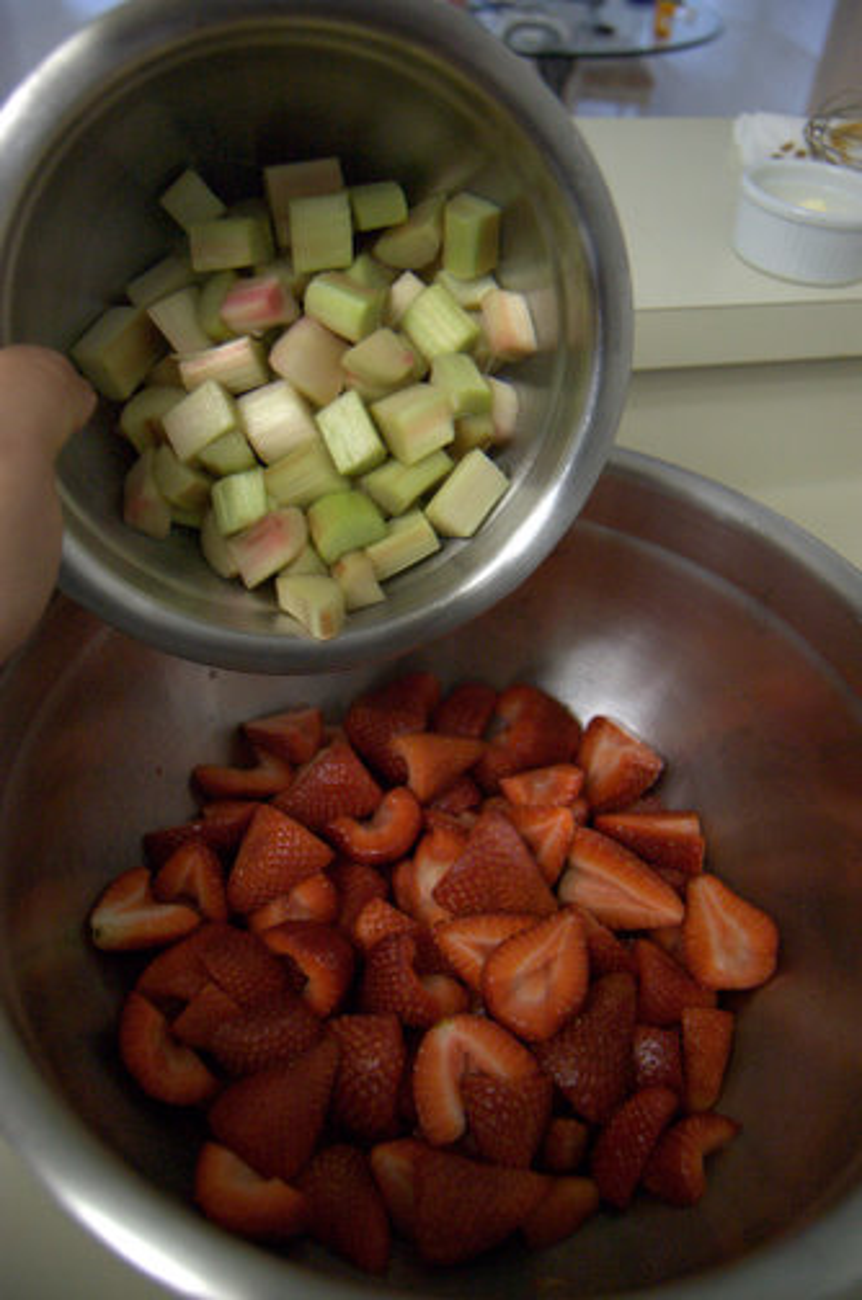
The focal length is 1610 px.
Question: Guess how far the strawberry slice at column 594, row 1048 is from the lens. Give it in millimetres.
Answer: 477 mm.

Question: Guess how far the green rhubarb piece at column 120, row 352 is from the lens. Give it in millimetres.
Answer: 435 mm.

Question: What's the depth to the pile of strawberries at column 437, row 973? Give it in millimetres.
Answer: 506 mm.

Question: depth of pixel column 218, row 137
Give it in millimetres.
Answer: 436 mm.

